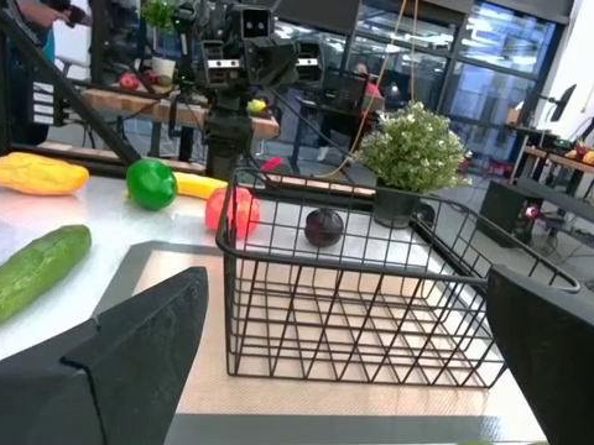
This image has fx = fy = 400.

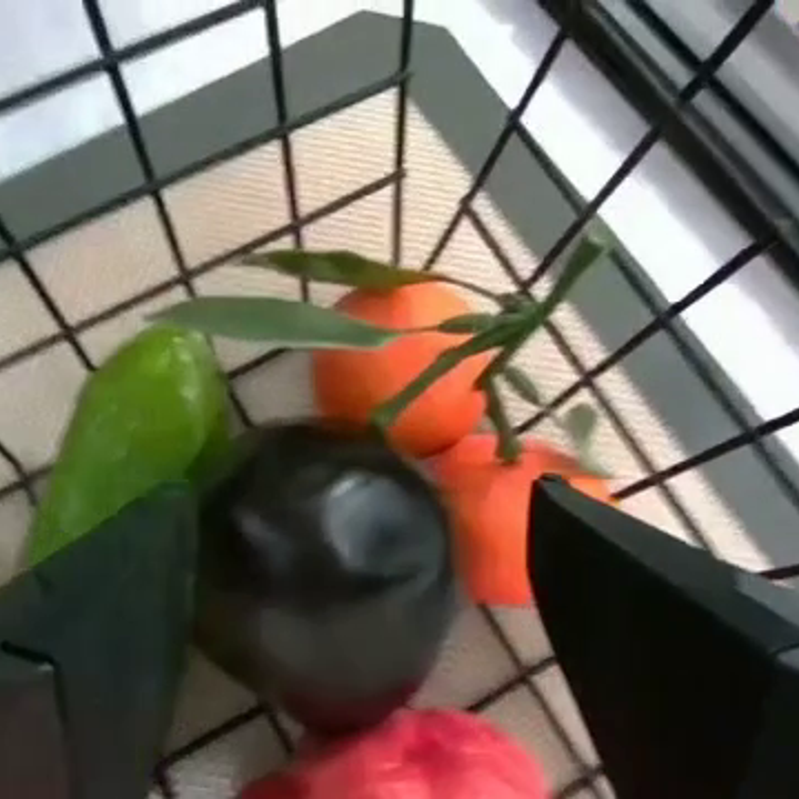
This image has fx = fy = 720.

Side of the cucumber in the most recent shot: left.
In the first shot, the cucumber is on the left.
